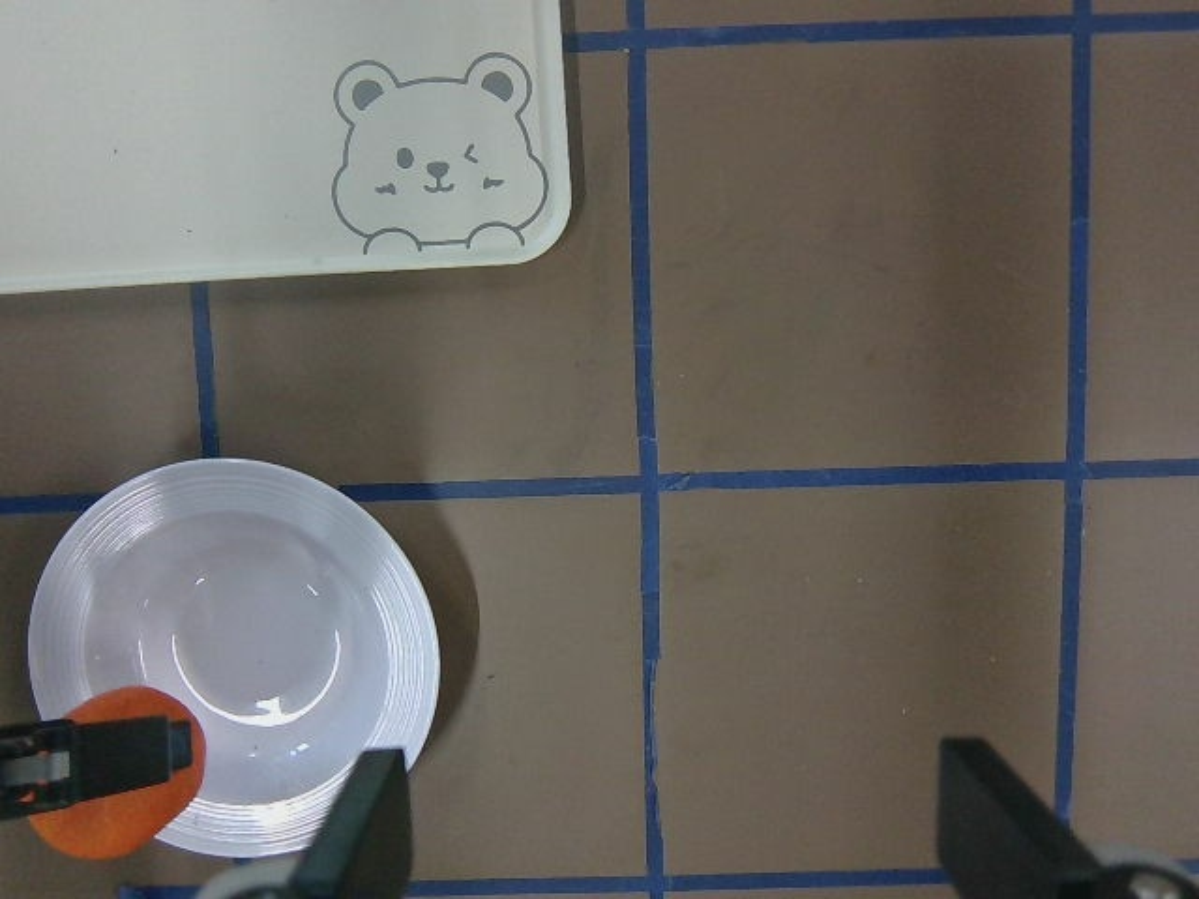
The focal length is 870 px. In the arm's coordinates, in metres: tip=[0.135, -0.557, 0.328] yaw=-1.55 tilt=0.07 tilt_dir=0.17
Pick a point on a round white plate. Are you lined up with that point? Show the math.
Round white plate: at (227, 585)
Where the gripper would land: (633, 525)
Offset right in the image ≈ -0.230 m
Offset up in the image ≈ -0.028 m
Image right, in the arm's axes = (cos(yaw), sin(yaw)) = (cos(-1.55), sin(-1.55)) = (0.021, -1.000)
Image up, in the arm's axes = (-sin(yaw), cos(yaw)) = (1.000, 0.021)
Move = offset right × image right + offset up × image up = -0.230 × (0.021, -1.000) + (-0.028) × (1.000, 0.021) = (-0.033, 0.229) m
Target = tip + move = (0.135, -0.557) + (-0.033, 0.229) = (0.102, -0.328) m
Distance to move = √((-0.033)² + 0.229²) = 0.231 m
Lined up (within 0.02 m)? 0.231 ≥ 0.02, so no
